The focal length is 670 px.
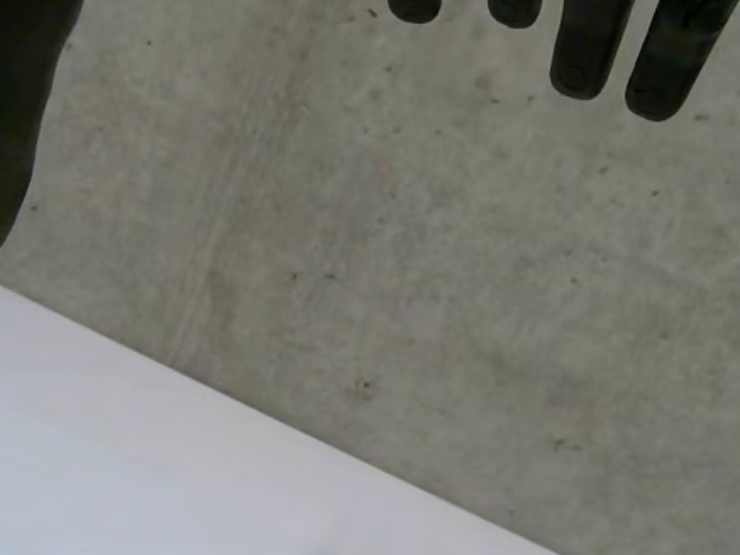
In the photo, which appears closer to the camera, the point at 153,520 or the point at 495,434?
the point at 153,520

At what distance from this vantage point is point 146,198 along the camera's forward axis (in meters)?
0.717

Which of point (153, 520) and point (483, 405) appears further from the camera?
point (483, 405)

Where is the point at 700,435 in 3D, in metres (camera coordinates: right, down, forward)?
(0.317, 0.152, 0.633)

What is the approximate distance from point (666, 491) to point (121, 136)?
665 mm

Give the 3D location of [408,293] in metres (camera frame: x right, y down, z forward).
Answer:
(0.039, 0.016, 0.673)

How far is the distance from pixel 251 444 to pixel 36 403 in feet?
0.646

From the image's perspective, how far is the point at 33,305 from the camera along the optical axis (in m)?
0.751

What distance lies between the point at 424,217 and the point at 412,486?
0.279 m

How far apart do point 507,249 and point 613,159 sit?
129 millimetres

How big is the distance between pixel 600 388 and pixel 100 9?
0.642 m

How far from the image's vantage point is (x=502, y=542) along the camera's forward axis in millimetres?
660

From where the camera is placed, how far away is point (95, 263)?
742 mm

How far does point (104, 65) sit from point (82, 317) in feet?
0.910

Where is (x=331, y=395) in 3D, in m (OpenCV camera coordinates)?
(-0.041, 0.123, 0.707)

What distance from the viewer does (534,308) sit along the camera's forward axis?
64.9cm

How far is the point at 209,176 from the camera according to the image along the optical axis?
0.699m

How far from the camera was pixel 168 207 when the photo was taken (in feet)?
2.341

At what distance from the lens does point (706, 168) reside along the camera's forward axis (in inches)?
23.52

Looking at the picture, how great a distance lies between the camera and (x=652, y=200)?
611 millimetres
